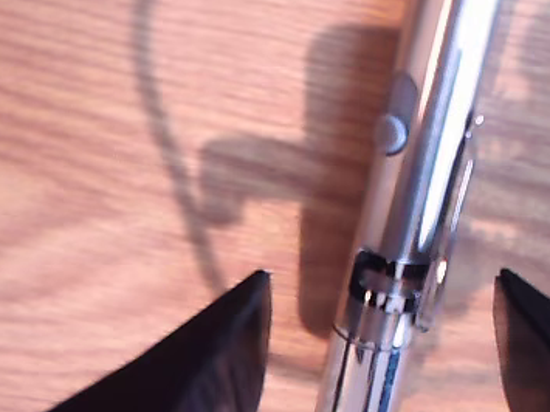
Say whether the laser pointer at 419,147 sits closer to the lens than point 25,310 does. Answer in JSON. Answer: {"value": true}
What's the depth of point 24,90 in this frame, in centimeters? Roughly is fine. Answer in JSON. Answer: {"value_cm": 16}
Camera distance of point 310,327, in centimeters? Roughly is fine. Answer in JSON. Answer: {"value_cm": 16}
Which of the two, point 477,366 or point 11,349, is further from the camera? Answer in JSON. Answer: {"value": "point 11,349"}
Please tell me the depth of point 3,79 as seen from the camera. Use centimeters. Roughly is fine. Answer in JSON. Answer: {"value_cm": 16}
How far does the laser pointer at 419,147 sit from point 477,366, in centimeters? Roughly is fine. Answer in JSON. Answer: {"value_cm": 5}
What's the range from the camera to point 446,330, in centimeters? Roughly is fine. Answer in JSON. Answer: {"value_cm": 15}
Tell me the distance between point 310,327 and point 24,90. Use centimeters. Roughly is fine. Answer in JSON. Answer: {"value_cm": 8}
